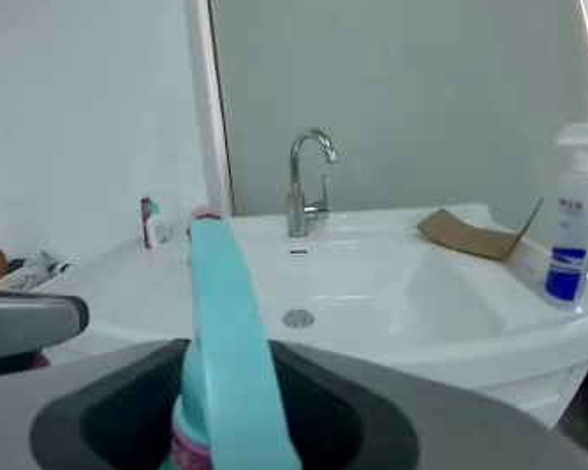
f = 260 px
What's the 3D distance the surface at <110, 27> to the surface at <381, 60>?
~92.8 centimetres
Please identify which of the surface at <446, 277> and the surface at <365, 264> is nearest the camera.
The surface at <446, 277>
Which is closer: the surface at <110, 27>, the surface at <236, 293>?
The surface at <236, 293>
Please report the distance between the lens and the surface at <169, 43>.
~61.7 centimetres
